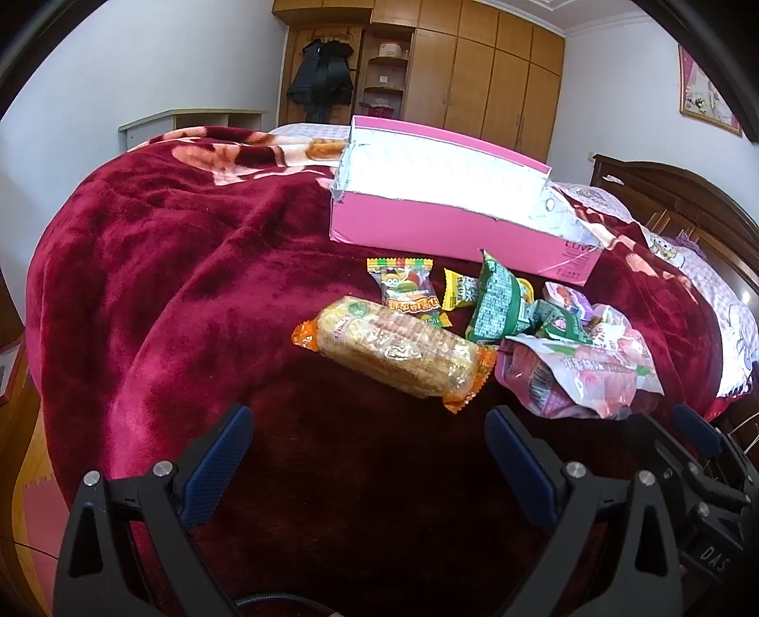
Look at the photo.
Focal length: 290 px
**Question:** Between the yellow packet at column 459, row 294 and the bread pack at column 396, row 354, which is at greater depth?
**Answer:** the yellow packet

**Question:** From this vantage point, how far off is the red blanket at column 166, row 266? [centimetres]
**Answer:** about 18 centimetres

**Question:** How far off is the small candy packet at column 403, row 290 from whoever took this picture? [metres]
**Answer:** about 0.20 metres

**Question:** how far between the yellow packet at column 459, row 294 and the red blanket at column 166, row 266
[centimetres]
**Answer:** about 23 centimetres

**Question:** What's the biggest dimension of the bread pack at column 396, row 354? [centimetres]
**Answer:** about 10 centimetres

